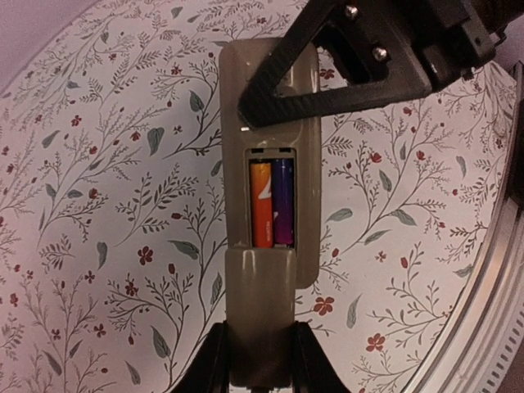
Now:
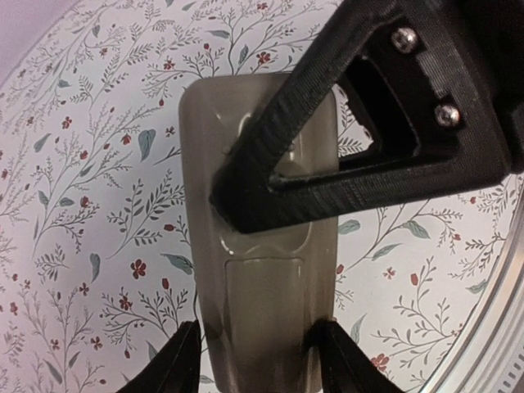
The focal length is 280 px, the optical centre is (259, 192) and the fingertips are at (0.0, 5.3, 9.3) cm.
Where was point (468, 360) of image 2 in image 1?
[461, 341]
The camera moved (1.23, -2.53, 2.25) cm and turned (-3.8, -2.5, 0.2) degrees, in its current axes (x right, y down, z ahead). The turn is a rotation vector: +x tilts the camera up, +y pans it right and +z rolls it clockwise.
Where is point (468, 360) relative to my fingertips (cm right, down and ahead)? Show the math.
In image 1: (461, 341)
Lens distortion: too large to triangulate
Depth: about 18.4 cm
Right of the camera: about 20.2 cm
Down from the camera: about 16.3 cm
Offset = (right, down, depth) - fingertips = (20.2, 16.3, 18.4) - (0.0, 5.3, 9.3) = (20.2, 11.0, 9.1) cm
Is that point where the fingertips would close? no
